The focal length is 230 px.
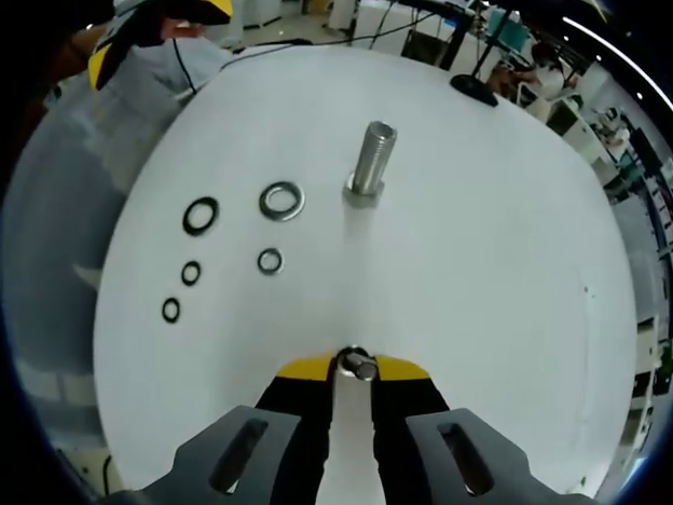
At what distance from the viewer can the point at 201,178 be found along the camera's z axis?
0.565ft

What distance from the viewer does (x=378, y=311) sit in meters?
0.14

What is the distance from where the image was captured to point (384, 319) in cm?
14.3

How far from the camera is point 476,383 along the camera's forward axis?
0.421ft

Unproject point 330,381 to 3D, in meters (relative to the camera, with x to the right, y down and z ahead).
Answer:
(-0.003, 0.049, 0.078)

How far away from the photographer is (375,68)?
0.935ft

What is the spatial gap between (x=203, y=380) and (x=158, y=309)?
63 millimetres

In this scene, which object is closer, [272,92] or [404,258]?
[404,258]

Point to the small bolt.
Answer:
(361,366)

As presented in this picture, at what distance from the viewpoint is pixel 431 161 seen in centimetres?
20.4

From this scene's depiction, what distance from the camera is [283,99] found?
224 mm

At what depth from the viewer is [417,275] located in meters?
0.16

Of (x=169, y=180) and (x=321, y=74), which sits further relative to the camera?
(x=321, y=74)

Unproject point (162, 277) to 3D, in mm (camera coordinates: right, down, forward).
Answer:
(-133, 18, 137)

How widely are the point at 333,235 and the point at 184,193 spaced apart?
138 millimetres

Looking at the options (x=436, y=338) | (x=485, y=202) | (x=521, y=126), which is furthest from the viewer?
(x=521, y=126)

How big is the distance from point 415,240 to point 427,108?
0.695 ft

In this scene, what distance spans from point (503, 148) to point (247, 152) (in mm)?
334
